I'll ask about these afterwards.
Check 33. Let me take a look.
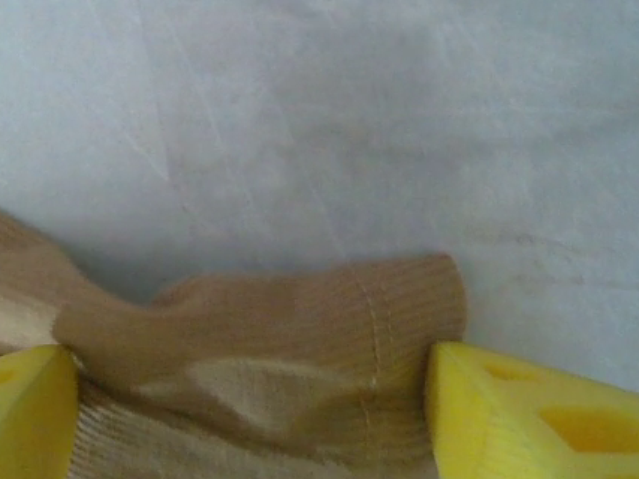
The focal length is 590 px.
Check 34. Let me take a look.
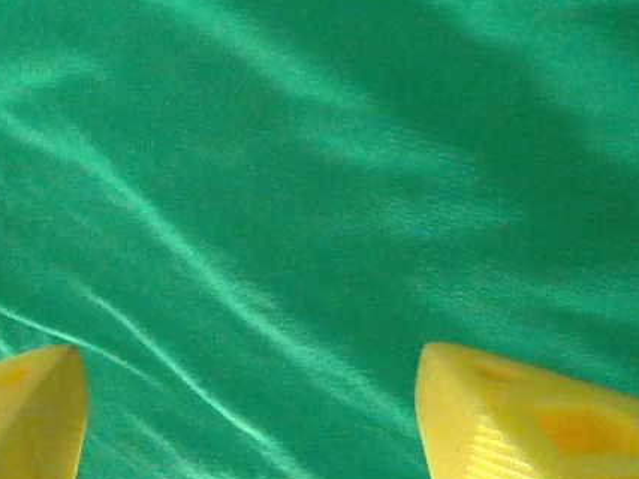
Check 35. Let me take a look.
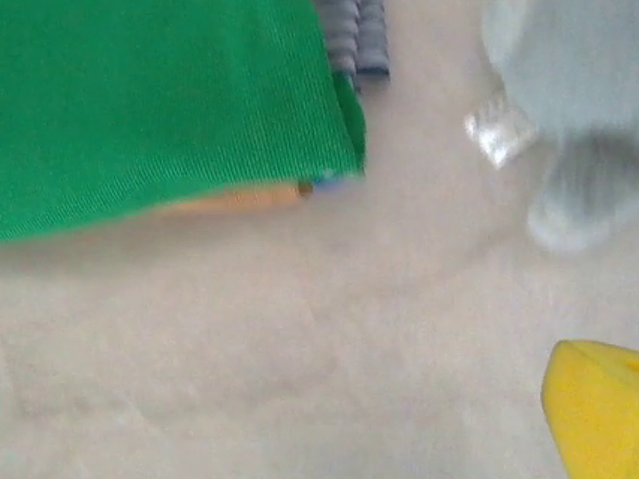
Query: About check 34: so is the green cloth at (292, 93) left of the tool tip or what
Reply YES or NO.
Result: NO
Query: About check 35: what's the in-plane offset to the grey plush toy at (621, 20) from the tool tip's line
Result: right: 132 mm, up: 24 mm
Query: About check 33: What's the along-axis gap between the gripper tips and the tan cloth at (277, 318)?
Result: approximately 7 mm
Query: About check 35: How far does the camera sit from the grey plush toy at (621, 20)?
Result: approximately 205 mm
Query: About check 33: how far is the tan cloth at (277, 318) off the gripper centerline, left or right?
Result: right: 5 mm
